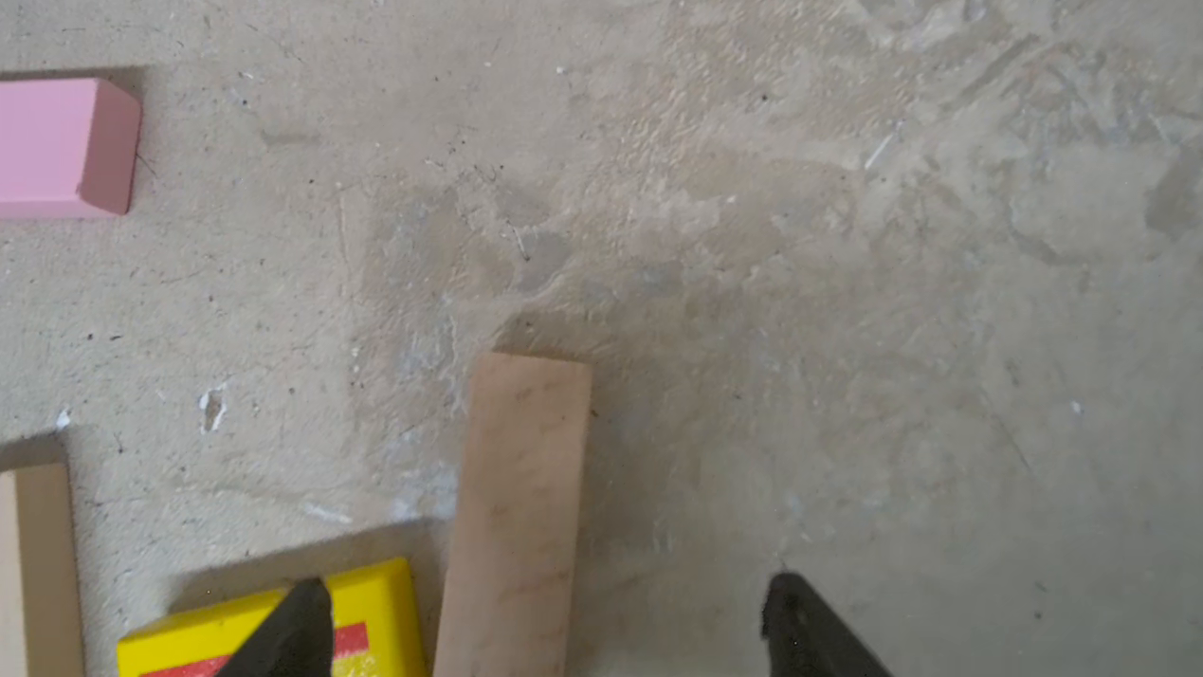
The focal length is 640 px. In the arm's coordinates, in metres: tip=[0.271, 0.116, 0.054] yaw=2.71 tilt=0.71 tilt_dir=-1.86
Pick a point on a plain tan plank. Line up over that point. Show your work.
Plain tan plank: pixel (514, 473)
Where the gripper would land: (556, 565)
Gap right in the picture ≈ -0.008 m
Gap up in the picture ≈ 0.016 m
Picture right, in the arm's axes = (cos(yaw), sin(yaw)) = (cos(2.71), sin(2.71)) = (-0.908, 0.418)
Picture up, in the arm's axes = (-sin(yaw), cos(yaw)) = (-0.418, -0.908)
Move = gap right * picture right + gap up * picture up = -0.008 * (-0.908, 0.418) + 0.016 * (-0.418, -0.908) = (0.001, -0.018) m
Goal = tip + move = (0.271, 0.116) + (0.001, -0.018) = (0.272, 0.098) m
Length of the move = sqrt(0.001^2 + (-0.018)^2) = 0.018 m
Lined up already (within 0.02 m)? 0.018 < 0.02, so yes
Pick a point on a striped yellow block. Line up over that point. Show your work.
Striped yellow block: pixel (391, 622)
Where the gripper would land: (556, 565)
Gap right in the picture ≈ -0.033 m
Gap up in the picture ≈ -0.011 m
Picture right, in the arm's axes = (cos(yaw), sin(yaw)) = (cos(2.71), sin(2.71)) = (-0.908, 0.418)
Picture up, in the arm's axes = (-sin(yaw), cos(yaw)) = (-0.418, -0.908)
Move = gap right * picture right + gap up * picture up = -0.033 * (-0.908, 0.418) + (-0.011) * (-0.418, -0.908) = (0.035, -0.004) m
Goal = tip + move = (0.271, 0.116) + (0.035, -0.004) = (0.306, 0.112) m
Length of the move = sqrt(0.035^2 + (-0.004)^2) = 0.035 m
Lined up already (within 0.02 m)? 0.035 >= 0.02, so no
